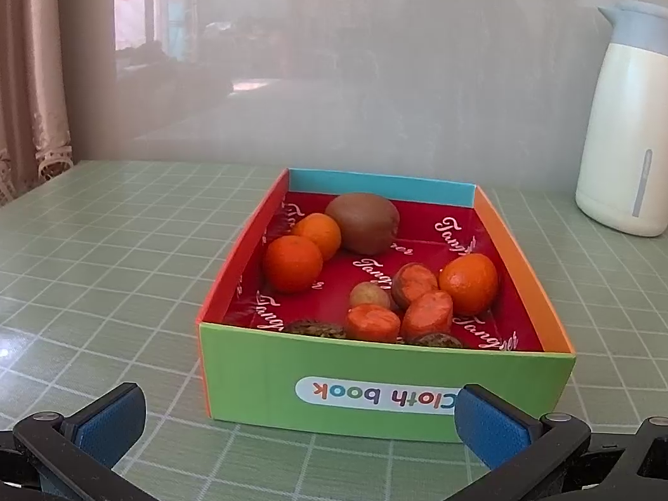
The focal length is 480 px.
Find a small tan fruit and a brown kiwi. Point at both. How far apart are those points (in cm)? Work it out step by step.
Small tan fruit: at (369, 294), depth ≈ 28.8 cm
Brown kiwi: at (363, 223), depth ≈ 36.4 cm
Difference in the image plane ≈ 5.2 cm
Depth difference = 36.4 - 28.8 = 7.6 cm
Straight-line distance = √(difference in the image plane² + depth difference²) = √(5.2² + 7.6²) = 9.2 cm
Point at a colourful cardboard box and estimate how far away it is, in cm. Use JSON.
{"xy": [385, 381], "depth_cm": 19.4}
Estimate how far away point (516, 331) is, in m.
0.256
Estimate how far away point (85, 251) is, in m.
0.385
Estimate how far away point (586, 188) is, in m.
0.480
